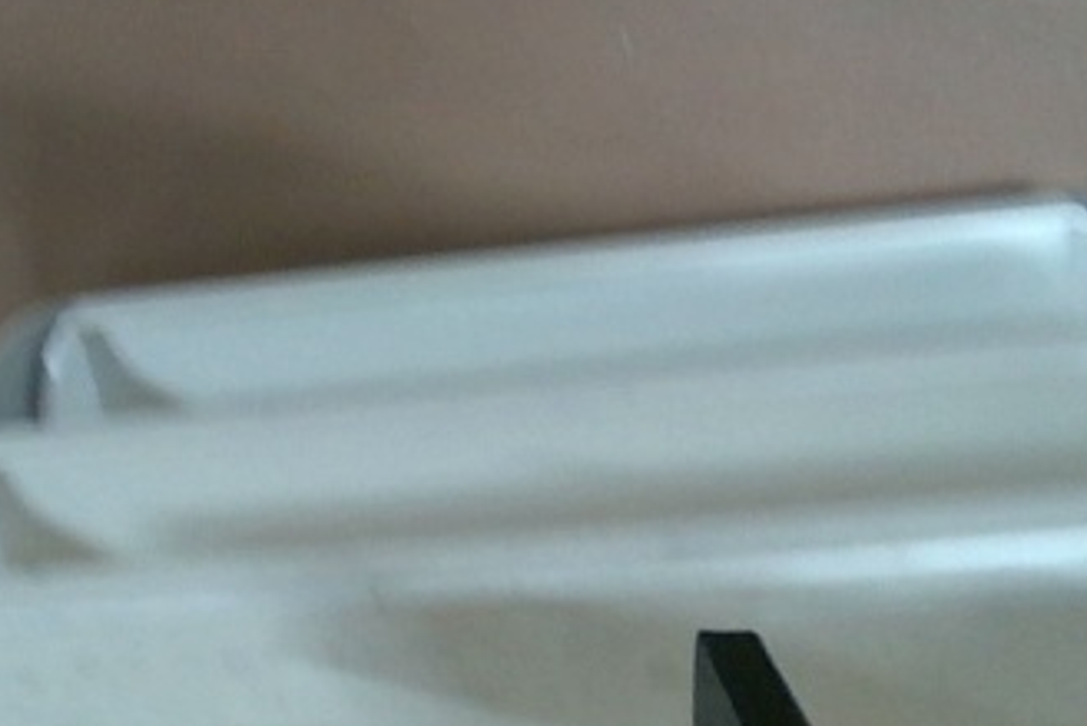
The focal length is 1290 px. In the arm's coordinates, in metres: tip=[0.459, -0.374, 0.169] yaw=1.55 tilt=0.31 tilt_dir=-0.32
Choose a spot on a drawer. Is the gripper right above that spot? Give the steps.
Drawer: at (661, 681)
Going straight down, the gripper lands at: (425, 168)
Offset right in the image ≈ 0.045 m
Offset up in the image ≈ -0.019 m
Image right, in the arm's axes = (cos(yaw), sin(yaw)) = (cos(1.55), sin(1.55)) = (0.021, 1.000)
Image up, in the arm's axes = (-sin(yaw), cos(yaw)) = (-1.000, 0.021)
Move = offset right * image right + offset up * image up = 0.045 * (0.021, 1.000) + (-0.019) * (-1.000, 0.021) = (0.020, 0.045) m
New position = tip + move = (0.459, -0.374) + (0.020, 0.045) = (0.479, -0.329) m
Distance to move = sqrt(0.020^2 + 0.045^2) = 0.049 m
Lined up (within 0.02 m)? 0.049 >= 0.02, so no
